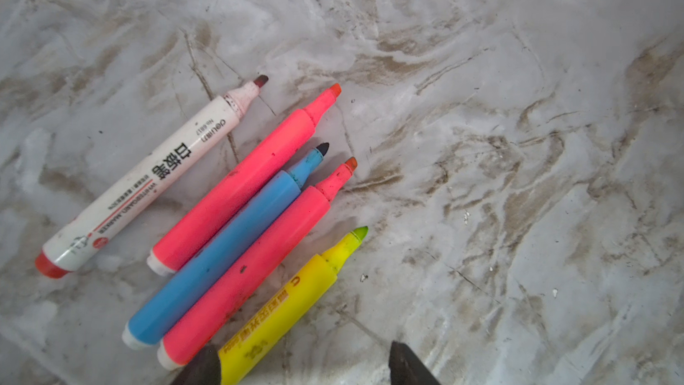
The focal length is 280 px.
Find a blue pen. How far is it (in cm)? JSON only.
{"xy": [195, 278], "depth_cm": 12.4}
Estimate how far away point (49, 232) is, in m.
0.136
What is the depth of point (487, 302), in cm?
14.6
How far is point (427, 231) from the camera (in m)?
0.150
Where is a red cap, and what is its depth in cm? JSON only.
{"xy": [45, 265], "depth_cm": 12.0}
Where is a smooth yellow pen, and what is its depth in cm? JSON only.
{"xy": [301, 291], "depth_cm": 12.8}
